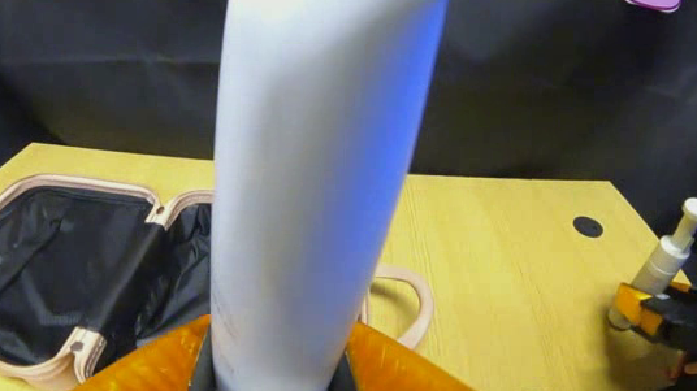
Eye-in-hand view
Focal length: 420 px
**Question:** Which is at a greater distance from the camera, the spot at (91, 34) or the spot at (178, 164)?
1) the spot at (91, 34)
2) the spot at (178, 164)
**Answer:** 2

**Question:** The spot at (505, 316) and the spot at (356, 303): which of them is farther from the lens?
1) the spot at (505, 316)
2) the spot at (356, 303)
**Answer:** 1

**Question:** Compared with the spot at (17, 144), is the spot at (368, 56) closer to the camera?
1) No
2) Yes
**Answer:** 2

**Question:** How much is the distance from the spot at (527, 166) to the spot at (368, 56)?
1) 645 millimetres
2) 944 millimetres
**Answer:** 1

**Question:** Would you say the spot at (527, 166) lies more than 1500 millimetres from where the camera is?
1) Yes
2) No
**Answer:** 2

**Question:** If you stretched a string from the spot at (505, 316) straight to the spot at (17, 144), how long would it be?
1) 850 millimetres
2) 1352 millimetres
**Answer:** 1

